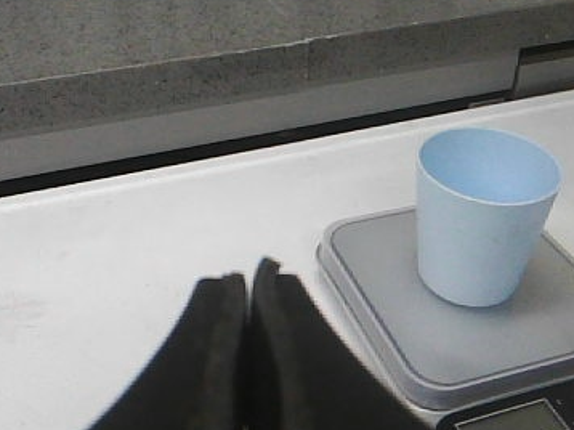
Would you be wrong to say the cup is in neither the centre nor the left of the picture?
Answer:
no
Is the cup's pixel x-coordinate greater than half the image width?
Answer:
yes
